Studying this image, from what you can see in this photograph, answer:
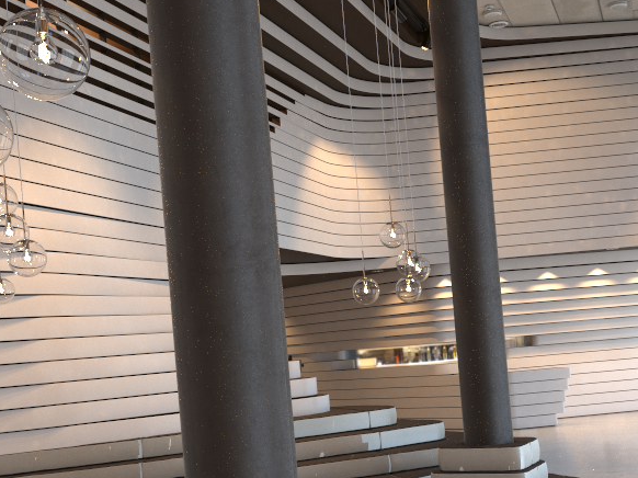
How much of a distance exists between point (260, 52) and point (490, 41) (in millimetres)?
12150

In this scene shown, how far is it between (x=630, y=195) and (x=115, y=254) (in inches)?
355

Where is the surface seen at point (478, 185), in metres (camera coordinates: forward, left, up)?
(7.32, -1.21, 0.40)

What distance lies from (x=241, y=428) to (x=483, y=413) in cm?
441

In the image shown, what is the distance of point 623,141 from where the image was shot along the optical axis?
49.3 feet

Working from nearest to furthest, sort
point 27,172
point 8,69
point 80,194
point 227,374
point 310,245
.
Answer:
point 8,69 < point 227,374 < point 27,172 < point 80,194 < point 310,245

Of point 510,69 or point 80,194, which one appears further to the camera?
point 510,69

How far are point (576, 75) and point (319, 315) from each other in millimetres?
6180

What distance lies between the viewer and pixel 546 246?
15.0 metres

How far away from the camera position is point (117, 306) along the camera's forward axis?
344 inches

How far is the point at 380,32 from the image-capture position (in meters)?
13.6

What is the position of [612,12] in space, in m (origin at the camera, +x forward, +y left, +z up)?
(14.60, -4.37, 3.35)

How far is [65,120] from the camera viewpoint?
8.52 m

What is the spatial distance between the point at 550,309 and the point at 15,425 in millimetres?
10271

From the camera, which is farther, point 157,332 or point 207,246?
point 157,332

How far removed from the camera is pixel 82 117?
345 inches

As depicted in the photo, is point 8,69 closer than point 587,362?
Yes

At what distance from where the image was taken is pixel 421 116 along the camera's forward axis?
15.5 meters

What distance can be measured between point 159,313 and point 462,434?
3.22 metres

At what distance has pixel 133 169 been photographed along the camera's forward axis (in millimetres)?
9469

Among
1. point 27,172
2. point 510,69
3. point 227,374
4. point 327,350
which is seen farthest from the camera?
point 327,350

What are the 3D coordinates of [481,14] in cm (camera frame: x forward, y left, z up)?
(1429, -236, 322)

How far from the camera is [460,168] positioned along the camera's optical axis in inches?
289
